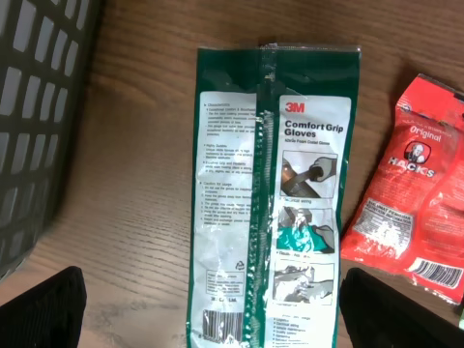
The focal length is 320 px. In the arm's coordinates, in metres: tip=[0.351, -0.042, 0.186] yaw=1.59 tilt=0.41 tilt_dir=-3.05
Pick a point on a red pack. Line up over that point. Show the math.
Red pack: at (449, 159)
Going straight down, the gripper lands at: (214, 203)
Gap right in the picture ≈ 0.183 m
Gap up in the picture ≈ 0.041 m
Picture right, in the arm's axes = (cos(yaw), sin(yaw)) = (cos(1.59), sin(1.59)) = (-0.019, 1.000)
Picture up, in the arm's axes = (-sin(yaw), cos(yaw)) = (-1.000, -0.019)
Move = gap right * picture right + gap up * picture up = 0.183 * (-0.019, 1.000) + 0.041 * (-1.000, -0.019) = (-0.044, 0.182) m
Goal = tip + move = (0.351, -0.042) + (-0.044, 0.182) = (0.307, 0.140) m
Distance to move = sqrt((-0.044)^2 + 0.182^2) = 0.187 m
Already lined up (within 0.02 m)? 0.187 >= 0.02, so no
